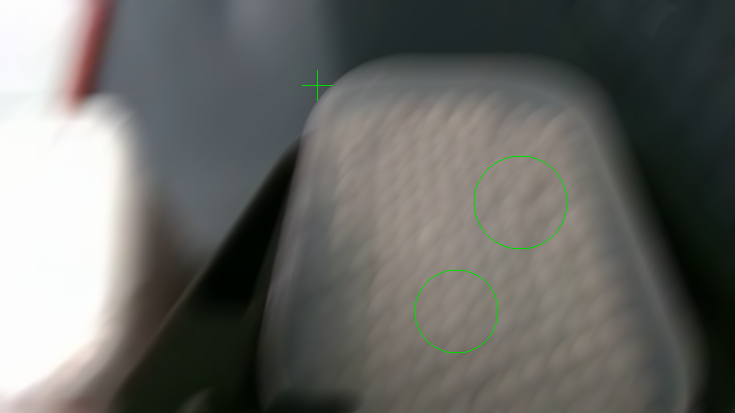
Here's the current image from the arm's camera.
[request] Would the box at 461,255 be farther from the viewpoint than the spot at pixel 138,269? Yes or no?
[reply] No.
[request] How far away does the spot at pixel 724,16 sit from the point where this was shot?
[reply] About 209 millimetres from the camera.
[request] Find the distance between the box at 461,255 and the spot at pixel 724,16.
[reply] It's about 197 millimetres.
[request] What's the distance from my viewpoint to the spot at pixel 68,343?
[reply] About 129 millimetres from the camera.
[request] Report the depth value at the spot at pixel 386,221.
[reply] I'd say 104 millimetres.
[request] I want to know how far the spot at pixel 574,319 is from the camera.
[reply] About 91 millimetres.
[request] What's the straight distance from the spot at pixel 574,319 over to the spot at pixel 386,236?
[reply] Best guess: 37 millimetres.
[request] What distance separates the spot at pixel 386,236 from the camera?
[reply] Roughly 102 millimetres from the viewpoint.
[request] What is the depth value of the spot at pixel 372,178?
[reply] 110 millimetres.
